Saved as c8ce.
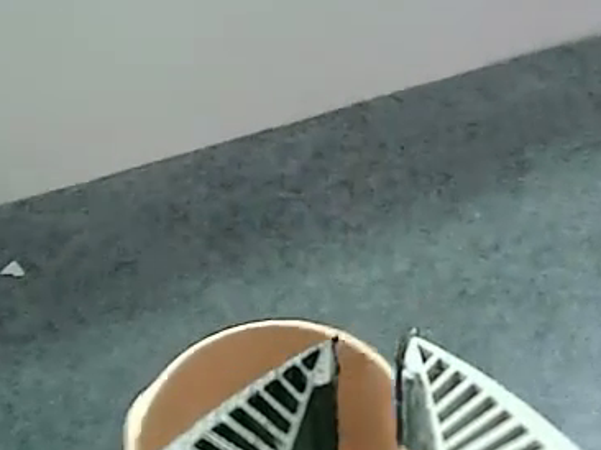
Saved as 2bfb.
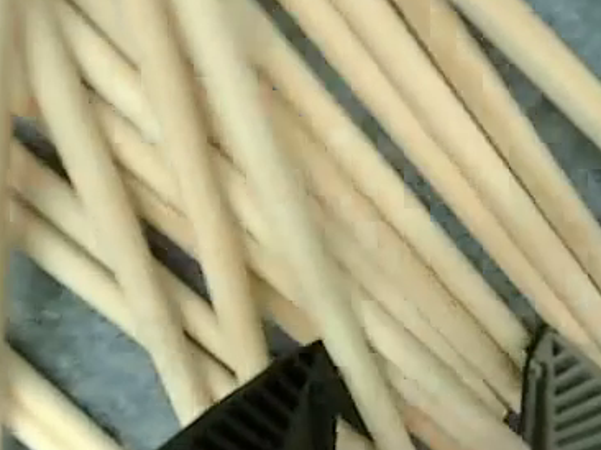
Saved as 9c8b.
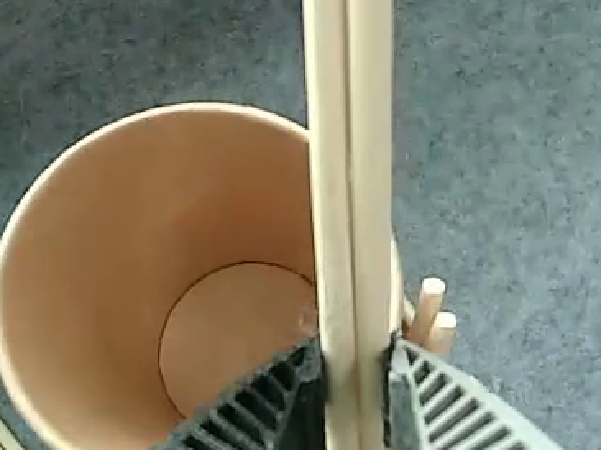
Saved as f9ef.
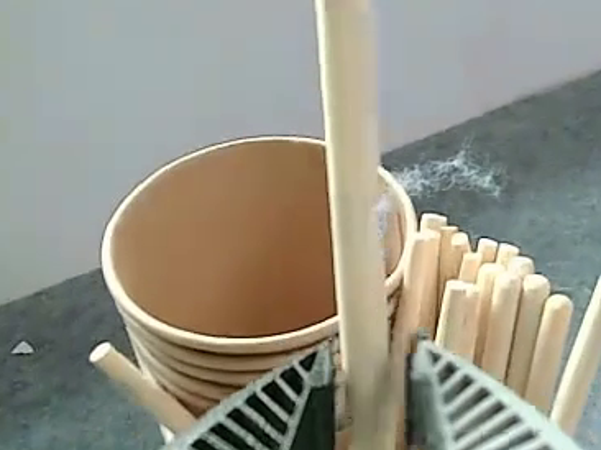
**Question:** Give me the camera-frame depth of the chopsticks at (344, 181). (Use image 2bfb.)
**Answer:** Close to 10.5 cm.

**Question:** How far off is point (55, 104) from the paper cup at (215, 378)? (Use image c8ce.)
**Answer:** Somewhere around 25.9 cm.

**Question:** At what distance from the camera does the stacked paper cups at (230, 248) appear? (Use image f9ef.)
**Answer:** It's 22.3 cm away.

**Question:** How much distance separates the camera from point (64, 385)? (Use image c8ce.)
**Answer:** Its depth is about 38.6 cm.

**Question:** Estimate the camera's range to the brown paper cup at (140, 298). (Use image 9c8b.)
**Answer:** 20.1 cm from the camera.

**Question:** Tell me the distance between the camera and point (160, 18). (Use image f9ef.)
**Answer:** Approximately 42.6 cm.

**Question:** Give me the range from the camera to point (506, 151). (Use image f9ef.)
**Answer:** Point (506, 151) sits about 53.7 cm away.

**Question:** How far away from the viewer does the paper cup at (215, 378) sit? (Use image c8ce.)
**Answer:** It's roughly 20.4 cm from the lens.

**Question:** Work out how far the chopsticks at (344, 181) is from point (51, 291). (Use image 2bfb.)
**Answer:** Approximately 5.0 cm.

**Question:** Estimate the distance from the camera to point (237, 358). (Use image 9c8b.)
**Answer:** About 21.8 cm.

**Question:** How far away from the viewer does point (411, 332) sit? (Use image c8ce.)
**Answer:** Its depth is about 40.8 cm.

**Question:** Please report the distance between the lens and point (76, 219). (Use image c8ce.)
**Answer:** About 44.9 cm from the camera.

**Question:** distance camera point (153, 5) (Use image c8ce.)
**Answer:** Close to 39.4 cm.

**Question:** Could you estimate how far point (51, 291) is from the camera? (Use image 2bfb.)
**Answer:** 12.1 cm from the camera.

